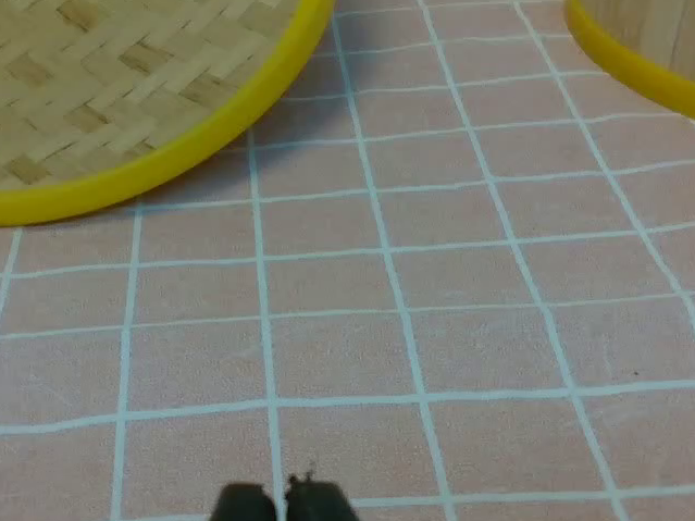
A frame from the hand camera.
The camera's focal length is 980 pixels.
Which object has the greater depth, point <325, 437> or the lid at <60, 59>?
The lid at <60, 59> is farther.

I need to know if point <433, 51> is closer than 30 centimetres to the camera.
no

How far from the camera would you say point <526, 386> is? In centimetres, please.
31.9 centimetres, roughly.

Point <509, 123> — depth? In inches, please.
About 17.4 inches.

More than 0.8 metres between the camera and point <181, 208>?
no

